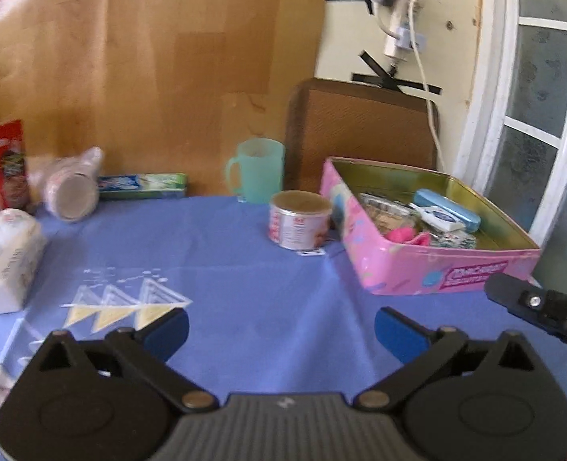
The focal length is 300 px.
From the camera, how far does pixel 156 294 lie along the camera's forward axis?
0.970 ft

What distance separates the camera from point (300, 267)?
0.36 meters

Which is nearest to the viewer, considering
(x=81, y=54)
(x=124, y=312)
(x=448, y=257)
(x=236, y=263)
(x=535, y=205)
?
(x=124, y=312)

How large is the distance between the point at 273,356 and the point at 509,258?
1.067 feet

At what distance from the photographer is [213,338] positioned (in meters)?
0.26

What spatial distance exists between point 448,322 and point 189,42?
1.937ft

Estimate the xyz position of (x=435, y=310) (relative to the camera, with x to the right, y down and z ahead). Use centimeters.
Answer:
(17.6, 9.2, 30.6)

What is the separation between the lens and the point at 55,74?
402mm

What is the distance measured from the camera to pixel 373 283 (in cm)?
32.2

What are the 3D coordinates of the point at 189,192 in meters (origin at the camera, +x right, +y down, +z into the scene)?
(-0.185, -0.076, 0.564)

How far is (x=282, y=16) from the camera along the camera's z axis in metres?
0.45

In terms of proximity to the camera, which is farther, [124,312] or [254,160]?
[254,160]

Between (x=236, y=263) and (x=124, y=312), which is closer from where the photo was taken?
(x=124, y=312)

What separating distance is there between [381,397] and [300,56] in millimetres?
570

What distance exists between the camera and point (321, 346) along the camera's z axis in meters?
0.25

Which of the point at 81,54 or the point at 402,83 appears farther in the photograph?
the point at 402,83

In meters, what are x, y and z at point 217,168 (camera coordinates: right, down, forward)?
(-0.132, -0.124, 0.579)

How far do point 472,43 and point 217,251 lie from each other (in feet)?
2.44

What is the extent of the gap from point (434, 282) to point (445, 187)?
1.178 feet

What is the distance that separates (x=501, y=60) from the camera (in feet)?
1.61

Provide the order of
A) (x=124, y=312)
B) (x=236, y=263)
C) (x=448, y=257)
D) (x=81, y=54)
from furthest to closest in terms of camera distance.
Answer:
(x=81, y=54) → (x=236, y=263) → (x=448, y=257) → (x=124, y=312)

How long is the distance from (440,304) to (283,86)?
456 millimetres

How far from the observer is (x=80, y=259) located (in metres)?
0.33
